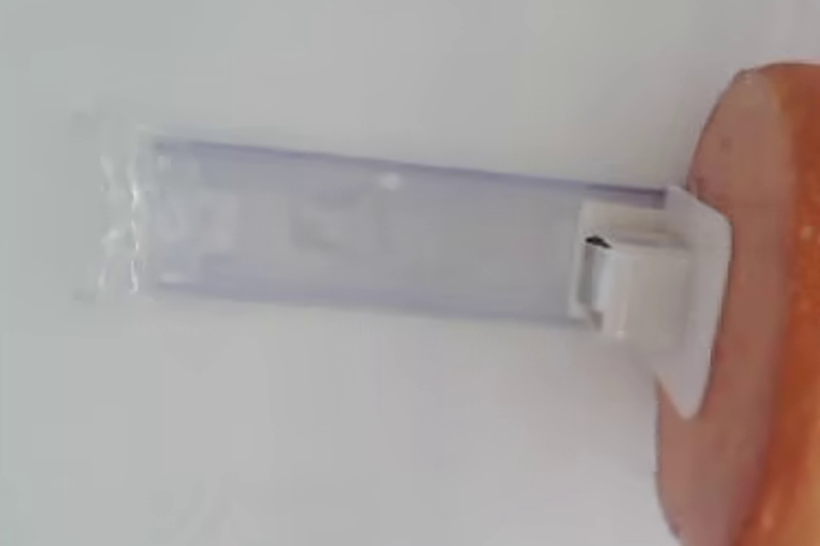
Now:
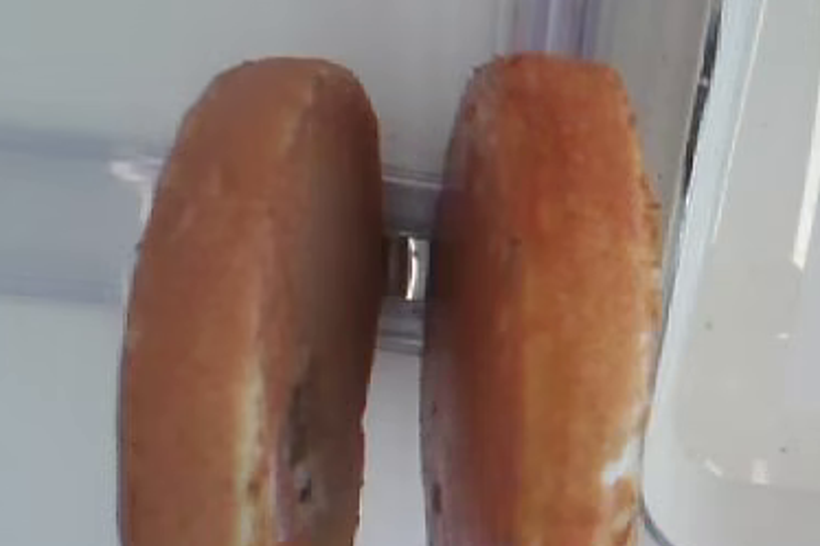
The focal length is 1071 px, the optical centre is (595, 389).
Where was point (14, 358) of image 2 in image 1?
[405, 366]
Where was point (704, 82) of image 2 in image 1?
out of view
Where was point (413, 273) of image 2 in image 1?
hidden
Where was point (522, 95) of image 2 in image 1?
out of view
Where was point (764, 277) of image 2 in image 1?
out of view
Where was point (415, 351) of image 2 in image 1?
hidden
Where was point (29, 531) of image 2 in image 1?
[386, 535]
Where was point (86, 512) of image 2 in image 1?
[441, 513]
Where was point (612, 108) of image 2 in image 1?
out of view
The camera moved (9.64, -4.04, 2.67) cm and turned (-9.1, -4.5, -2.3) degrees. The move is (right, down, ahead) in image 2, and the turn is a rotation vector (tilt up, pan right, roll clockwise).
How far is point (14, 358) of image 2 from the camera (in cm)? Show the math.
In image 1: (405, 366)
Lens distortion: small
Corrected for the turn = (405, 366) rotated by (9.1, 4.5, 2.3) degrees = (493, 189)
Parallax in x = 493 - 14 = 479 px
Pixels from centre = 493 - 595 = -102 px
Depth = (focal length · move right - pixels from centre · move ahead) / parallax = (1071 · 9.64 - (-102) · 2.67) / 479 = (10324.44 - (-272.34)) / 479 = 10596.78 / 479 = 22.1 cm
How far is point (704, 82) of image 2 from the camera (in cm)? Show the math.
In image 1: out of view, so can't triangulate
Depth ≈ 19.3 cm
